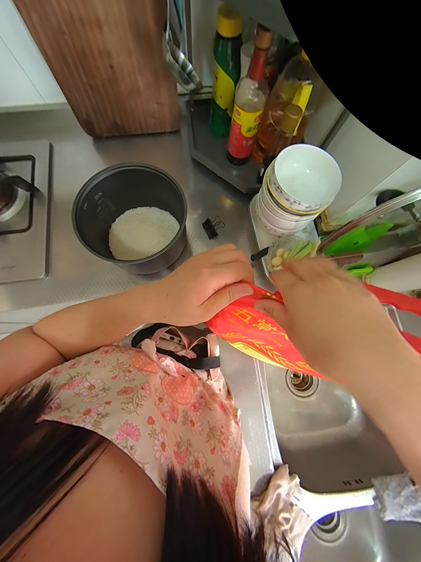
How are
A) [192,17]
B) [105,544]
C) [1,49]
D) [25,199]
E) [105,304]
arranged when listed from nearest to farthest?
[105,544], [105,304], [192,17], [25,199], [1,49]

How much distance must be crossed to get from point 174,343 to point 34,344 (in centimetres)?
25.6

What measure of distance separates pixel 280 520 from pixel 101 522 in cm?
46.7

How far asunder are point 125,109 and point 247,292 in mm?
694

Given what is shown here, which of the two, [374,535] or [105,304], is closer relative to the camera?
[105,304]

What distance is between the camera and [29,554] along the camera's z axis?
111mm

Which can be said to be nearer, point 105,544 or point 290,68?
point 105,544

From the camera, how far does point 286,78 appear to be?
1.381 feet

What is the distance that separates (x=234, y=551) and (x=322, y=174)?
21.24 inches

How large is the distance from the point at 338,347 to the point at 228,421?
0.19m

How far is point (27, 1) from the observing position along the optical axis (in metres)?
0.41

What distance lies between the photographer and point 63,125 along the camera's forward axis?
65.5cm

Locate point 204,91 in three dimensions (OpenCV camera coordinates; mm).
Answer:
(-17, -574, 605)

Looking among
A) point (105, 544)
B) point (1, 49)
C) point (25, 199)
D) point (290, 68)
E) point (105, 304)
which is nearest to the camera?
point (105, 544)

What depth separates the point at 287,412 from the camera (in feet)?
2.17

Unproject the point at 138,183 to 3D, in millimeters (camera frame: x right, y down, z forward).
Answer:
(-193, -261, 536)

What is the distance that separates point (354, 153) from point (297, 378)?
2.349 ft

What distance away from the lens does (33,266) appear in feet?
1.71

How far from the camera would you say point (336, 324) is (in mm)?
141

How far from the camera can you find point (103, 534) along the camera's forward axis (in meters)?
0.13

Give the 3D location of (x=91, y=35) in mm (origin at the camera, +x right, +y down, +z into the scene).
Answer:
(-267, -552, 448)

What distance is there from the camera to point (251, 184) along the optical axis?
57.2 cm

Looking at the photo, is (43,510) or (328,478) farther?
(328,478)
